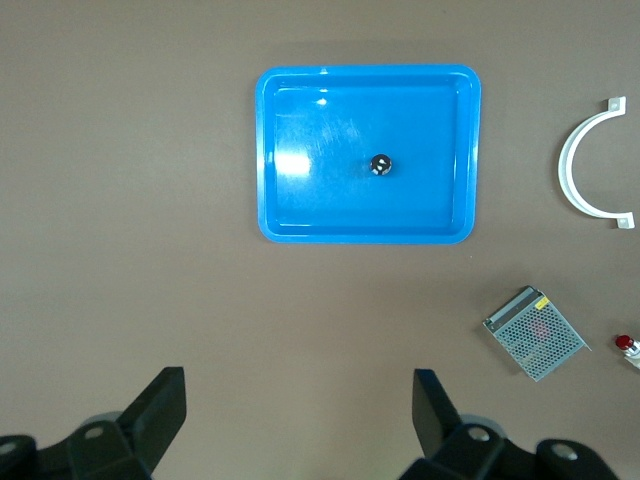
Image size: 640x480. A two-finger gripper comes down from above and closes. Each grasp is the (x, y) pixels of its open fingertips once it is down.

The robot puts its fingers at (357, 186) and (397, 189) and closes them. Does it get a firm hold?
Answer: No

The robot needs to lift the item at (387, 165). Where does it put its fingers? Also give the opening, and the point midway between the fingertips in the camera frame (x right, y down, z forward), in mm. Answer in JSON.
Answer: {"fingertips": [[371, 150], [386, 180]], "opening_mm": 50, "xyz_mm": [85, -120, 592]}

